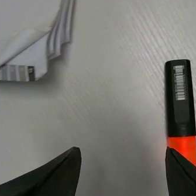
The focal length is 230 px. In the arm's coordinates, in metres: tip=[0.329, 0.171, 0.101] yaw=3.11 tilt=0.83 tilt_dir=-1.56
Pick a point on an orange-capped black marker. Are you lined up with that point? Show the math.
Orange-capped black marker: at (182, 109)
Where the gripper would land if it went straight down: (130, 138)
Offset right in the picture ≈ 0.050 m
Offset up in the picture ≈ 0.030 m
Picture right, in the arm's axes = (cos(yaw), sin(yaw)) = (cos(3.11), sin(3.11)) = (-1.000, 0.032)
Picture up, in the arm's axes = (-sin(yaw), cos(yaw)) = (-0.032, -1.000)
Move = offset right × picture right + offset up × picture up = 0.050 × (-1.000, 0.032) + 0.030 × (-0.032, -1.000) = (-0.051, -0.028) m
Target = tip + move = (0.329, 0.171) + (-0.051, -0.028) = (0.278, 0.143) m
Distance to move = √((-0.051)² + (-0.028)²) = 0.058 m
Lined up (within 0.02 m)? 0.058 ≥ 0.02, so no
